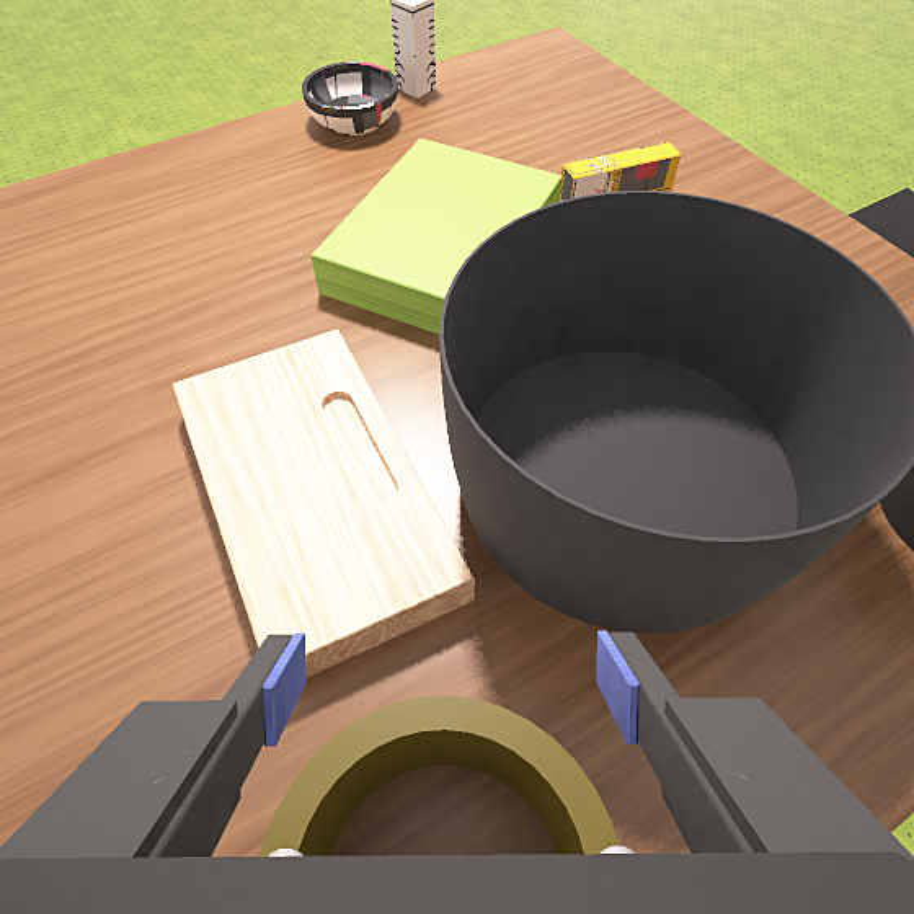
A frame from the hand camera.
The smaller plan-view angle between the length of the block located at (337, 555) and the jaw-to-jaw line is 64 degrees.
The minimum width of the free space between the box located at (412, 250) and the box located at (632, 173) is 0.4 cm.
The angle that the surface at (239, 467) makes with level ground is 0 degrees.
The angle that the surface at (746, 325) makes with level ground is 84 degrees.
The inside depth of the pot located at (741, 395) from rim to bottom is 8.4 cm.
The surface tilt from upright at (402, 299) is 0 degrees.
